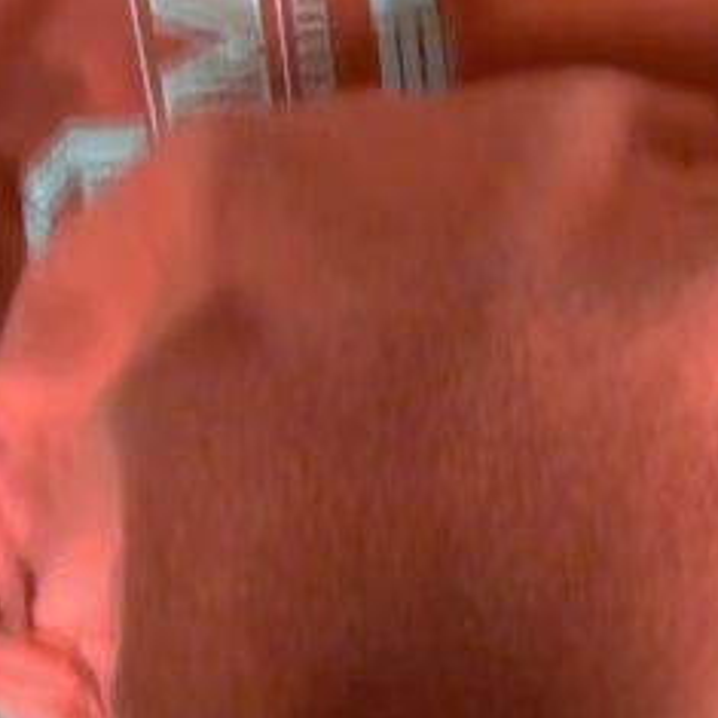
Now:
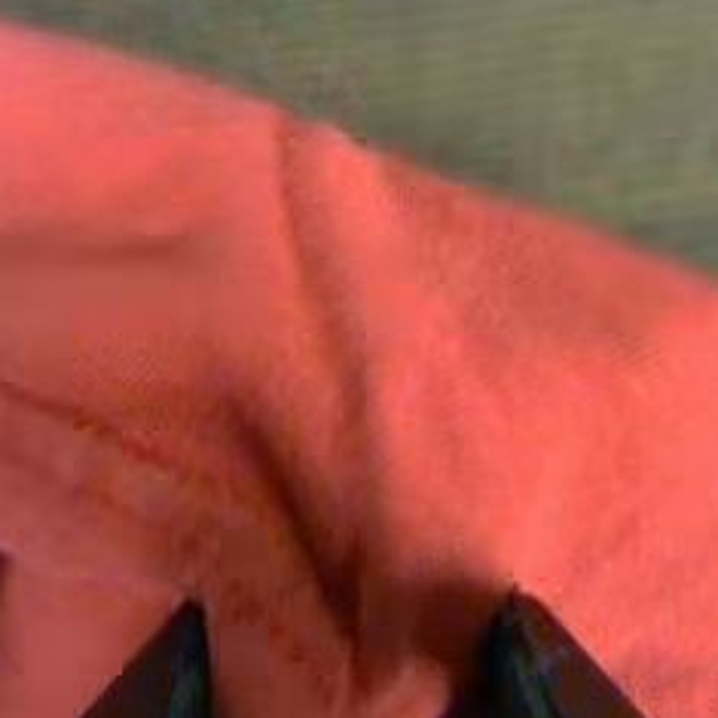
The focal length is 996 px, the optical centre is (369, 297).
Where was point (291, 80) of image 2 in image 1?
out of view
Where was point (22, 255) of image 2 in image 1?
out of view
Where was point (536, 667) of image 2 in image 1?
on the gripper
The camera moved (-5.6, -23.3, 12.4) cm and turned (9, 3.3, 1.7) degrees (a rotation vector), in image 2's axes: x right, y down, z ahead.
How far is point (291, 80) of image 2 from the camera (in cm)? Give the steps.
Same point in image 1: out of view, so can't triangulate
Estimated depth: about 13.3 cm
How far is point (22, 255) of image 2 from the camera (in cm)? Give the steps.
Same point in image 1: out of view, so can't triangulate
Estimated depth: about 11.6 cm
